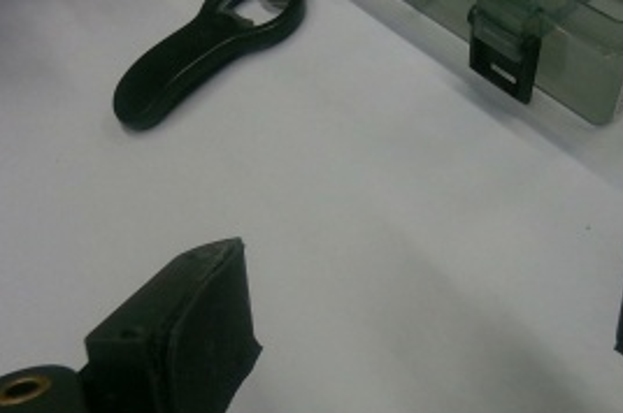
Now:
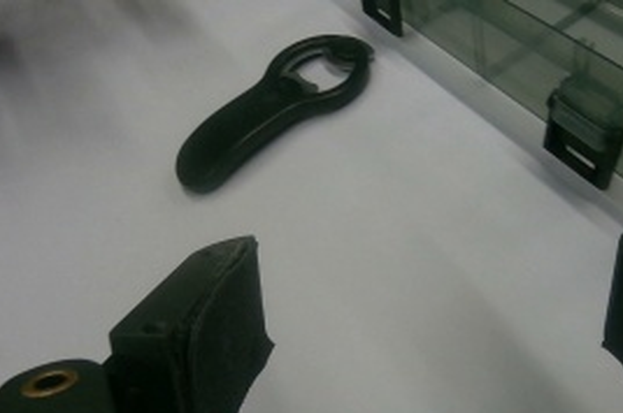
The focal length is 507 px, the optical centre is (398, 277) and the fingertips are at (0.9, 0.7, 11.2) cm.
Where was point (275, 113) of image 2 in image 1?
[210, 48]
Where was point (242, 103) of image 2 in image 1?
[177, 39]
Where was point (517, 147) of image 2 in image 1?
[445, 69]
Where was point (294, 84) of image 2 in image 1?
[229, 20]
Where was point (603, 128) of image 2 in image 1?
[518, 37]
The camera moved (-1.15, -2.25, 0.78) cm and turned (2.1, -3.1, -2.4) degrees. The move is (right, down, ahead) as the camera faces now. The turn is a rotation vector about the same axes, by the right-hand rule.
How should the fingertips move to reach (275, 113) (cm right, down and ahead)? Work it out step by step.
Same point in image 1: (210, 48)
Lens distortion: small
Without the rotation = (210, 48) rotated by (-2.1, 3.1, 2.4) degrees = (252, 67)
Shift in y = 67 - 113 = -46 px
Pixels from centre = 67 - 277 = -210 px
Depth = (focal length · move down - pixels from centre · move ahead) / shift = (507 · (-2.25) - (-210) · 0.78) / (-46) = (-1140.75 - (-163.8)) / (-46) = -976.95 / (-46) = 21.2 cm
Right of the camera = (x - centre x) · depth / focal length = (275 - 398) · 21.2 / 507 = -5.1 cm
Down from the camera = (y - centre y) · depth / focal length = (113 - 277) · 21.2 / 507 = -6.9 cm
From the fingertips = (right, down, depth) - fingertips = (-5.1, -6.9, 21.2) - (0.9, 0.7, 11.2) = (-6.0, -7.6, 10.0) cm
Between the fingers? no
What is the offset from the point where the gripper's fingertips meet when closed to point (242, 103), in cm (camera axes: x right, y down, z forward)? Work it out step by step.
Same point in image 1: (177, 39)
Lens distortion: small
Without the rotation = (177, 39) rotated by (-2.1, 3.1, 2.4) degrees = (222, 58)
Shift in y = 58 - 103 = -45 px
Pixels from centre = 58 - 277 = -219 px
Depth = (focal length · move down - pixels from centre · move ahead) / shift = (507 · (-2.25) - (-219) · 0.78) / (-45) = (-1140.75 - (-170.82)) / (-45) = -969.93 / (-45) = 21.6 cm
Right of the camera = (x - centre x) · depth / focal length = (242 - 398) · 21.6 / 507 = -6.6 cm
Down from the camera = (y - centre y) · depth / focal length = (103 - 277) · 21.6 / 507 = -7.4 cm
From the fingertips = (right, down, depth) - fingertips = (-6.6, -7.4, 21.6) - (0.9, 0.7, 11.2) = (-7.5, -8.1, 10.4) cm
Between the fingers? no
